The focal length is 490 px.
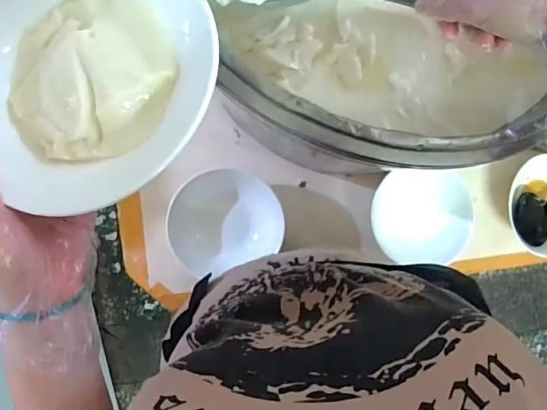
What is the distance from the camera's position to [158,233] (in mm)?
801

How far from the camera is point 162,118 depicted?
0.291 m

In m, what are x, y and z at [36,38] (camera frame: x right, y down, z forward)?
(-0.156, -0.115, 0.287)

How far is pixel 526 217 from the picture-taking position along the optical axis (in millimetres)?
760

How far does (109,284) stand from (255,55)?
115.3cm

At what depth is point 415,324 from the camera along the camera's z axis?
26.0cm

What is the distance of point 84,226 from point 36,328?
75 millimetres

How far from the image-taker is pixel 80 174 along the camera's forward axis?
0.286 metres

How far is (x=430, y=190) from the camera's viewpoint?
78.0 cm

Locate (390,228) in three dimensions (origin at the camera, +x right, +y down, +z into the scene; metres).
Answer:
(0.183, 0.034, 0.753)

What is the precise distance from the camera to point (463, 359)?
0.749 ft

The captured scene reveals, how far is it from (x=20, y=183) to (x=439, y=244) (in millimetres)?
652

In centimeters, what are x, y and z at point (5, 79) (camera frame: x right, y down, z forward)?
(-17.8, -8.9, 28.7)

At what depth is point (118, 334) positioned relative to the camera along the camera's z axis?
1421mm

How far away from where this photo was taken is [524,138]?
1.125ft
